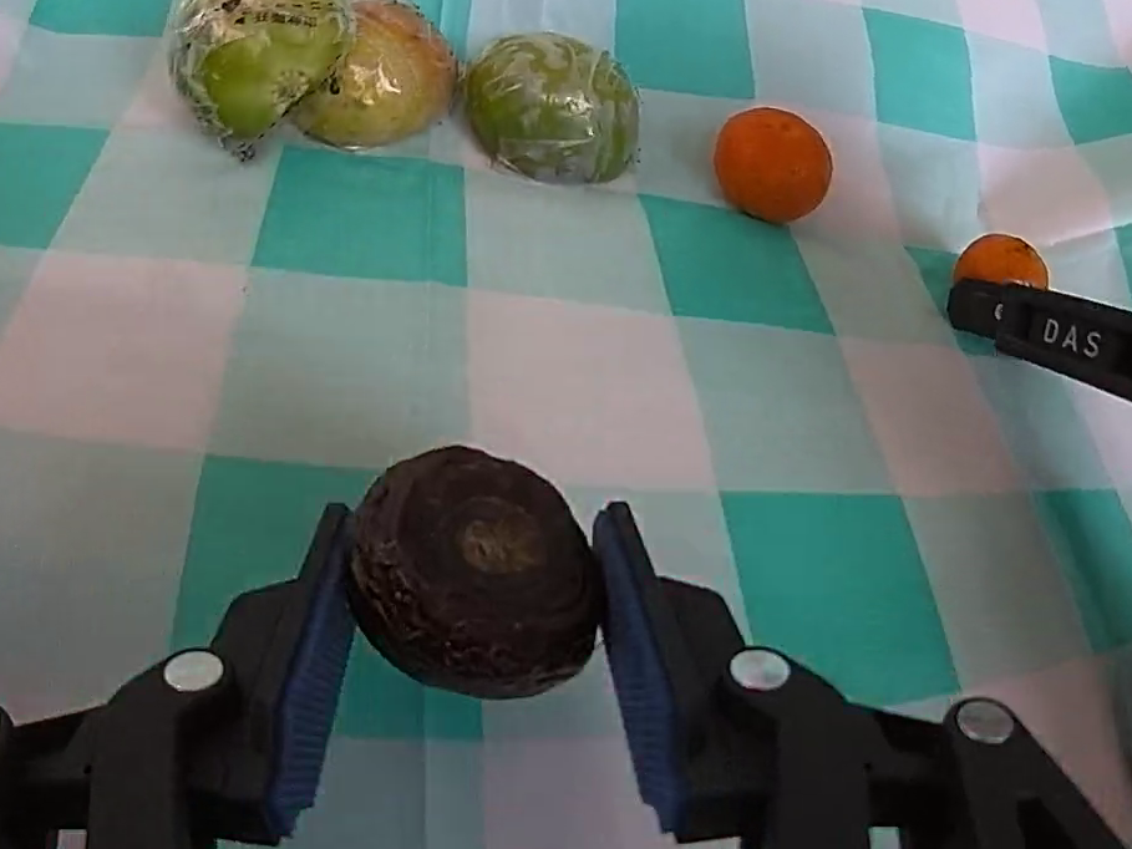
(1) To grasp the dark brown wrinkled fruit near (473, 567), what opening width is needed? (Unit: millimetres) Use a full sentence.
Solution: From the image, the width of the dark brown wrinkled fruit near (473, 567) is estimated at 35 mm.
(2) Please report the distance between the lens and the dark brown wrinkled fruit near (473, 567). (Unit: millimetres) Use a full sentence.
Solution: The z-distance from the camera to the dark brown wrinkled fruit near (473, 567) is 103 mm.
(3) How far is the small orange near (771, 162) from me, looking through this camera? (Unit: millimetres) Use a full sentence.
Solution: The estimated depth of the small orange near (771, 162) from the camera is 235 mm.
